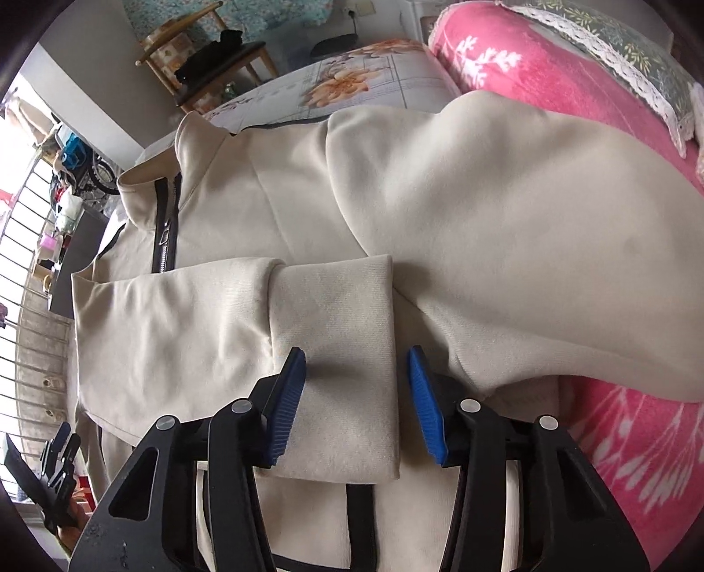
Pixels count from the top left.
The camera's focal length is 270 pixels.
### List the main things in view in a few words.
Beige jacket, gripper jaws, pink bedding, floral-patterned fabric, chair, metal railing.

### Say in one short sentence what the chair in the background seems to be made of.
The chair's frame seems to be made of wood.

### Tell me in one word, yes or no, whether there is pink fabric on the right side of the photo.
Yes

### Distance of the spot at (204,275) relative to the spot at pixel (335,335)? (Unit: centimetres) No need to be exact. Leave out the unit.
12

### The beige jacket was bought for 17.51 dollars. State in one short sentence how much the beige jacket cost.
The beige jacket cost 17.51 dollars.

